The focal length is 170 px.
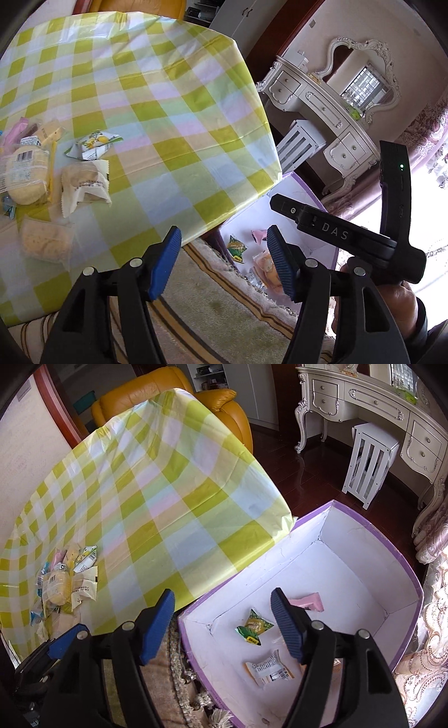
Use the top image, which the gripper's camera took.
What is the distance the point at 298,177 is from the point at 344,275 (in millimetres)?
388

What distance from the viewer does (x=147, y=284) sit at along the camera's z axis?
0.06 m

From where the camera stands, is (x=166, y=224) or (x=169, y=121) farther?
(x=169, y=121)

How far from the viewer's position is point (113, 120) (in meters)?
0.22

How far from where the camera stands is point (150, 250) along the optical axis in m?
0.09

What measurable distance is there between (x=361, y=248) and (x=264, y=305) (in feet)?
0.35

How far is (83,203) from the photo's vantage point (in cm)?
14.2

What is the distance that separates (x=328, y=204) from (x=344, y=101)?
0.92 metres

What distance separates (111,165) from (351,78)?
4642mm

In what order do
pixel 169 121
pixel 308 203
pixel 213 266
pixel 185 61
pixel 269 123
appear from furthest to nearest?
pixel 269 123 > pixel 308 203 > pixel 185 61 > pixel 169 121 > pixel 213 266

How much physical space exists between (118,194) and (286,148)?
1.20 meters

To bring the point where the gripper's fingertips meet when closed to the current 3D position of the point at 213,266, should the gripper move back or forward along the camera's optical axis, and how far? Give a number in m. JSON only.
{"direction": "forward", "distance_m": 0.043}

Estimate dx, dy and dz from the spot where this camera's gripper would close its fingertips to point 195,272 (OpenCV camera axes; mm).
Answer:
(-28, 49, 21)

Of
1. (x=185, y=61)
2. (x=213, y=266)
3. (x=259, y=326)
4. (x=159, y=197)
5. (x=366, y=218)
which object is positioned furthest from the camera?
(x=366, y=218)

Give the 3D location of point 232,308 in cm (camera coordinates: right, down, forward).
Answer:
(0.7, 10.4, 12.0)

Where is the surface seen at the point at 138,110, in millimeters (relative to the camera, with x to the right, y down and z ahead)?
(-151, -132, 255)

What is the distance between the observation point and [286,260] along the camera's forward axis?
7.9 centimetres

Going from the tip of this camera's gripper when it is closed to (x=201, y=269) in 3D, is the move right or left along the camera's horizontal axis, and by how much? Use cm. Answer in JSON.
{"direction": "left", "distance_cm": 2.4}

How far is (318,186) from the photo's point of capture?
166.6 cm

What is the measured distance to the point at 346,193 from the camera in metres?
1.09

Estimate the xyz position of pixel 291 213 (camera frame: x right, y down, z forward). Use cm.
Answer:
(6.4, 2.6, 15.4)

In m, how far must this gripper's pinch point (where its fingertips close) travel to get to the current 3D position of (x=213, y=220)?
0.09

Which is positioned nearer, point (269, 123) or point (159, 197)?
point (159, 197)

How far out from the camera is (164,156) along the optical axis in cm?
23.1

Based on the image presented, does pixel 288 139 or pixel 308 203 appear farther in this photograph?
pixel 288 139

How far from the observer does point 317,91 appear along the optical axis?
1.01m

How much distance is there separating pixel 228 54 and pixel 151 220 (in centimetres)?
36.4
